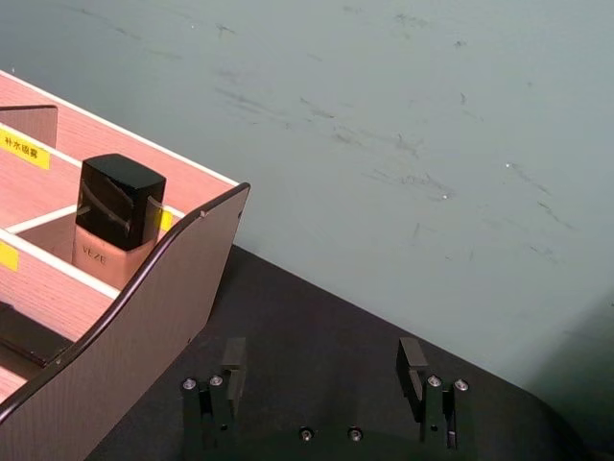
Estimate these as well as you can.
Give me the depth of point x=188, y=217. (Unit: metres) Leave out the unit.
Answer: 0.204
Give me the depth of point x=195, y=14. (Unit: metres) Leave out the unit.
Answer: 0.395
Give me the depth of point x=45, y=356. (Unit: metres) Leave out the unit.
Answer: 0.185
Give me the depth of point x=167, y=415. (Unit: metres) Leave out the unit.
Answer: 0.247
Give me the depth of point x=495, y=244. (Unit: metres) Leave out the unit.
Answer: 0.385
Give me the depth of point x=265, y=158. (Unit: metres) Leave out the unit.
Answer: 0.427
